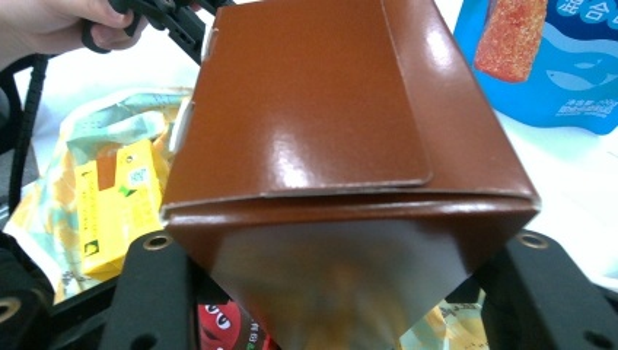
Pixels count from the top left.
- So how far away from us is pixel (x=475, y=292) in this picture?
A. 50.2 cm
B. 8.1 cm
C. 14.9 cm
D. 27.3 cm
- B.
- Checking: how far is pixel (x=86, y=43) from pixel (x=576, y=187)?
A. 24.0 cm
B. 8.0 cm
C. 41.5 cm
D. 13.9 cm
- C.
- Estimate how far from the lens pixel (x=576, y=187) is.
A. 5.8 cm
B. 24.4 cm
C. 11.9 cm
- B.
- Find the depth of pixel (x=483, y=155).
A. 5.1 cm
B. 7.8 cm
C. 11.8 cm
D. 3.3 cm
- A.
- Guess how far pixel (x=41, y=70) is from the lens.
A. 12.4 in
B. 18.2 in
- A.
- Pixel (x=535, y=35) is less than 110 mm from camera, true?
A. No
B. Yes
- A.
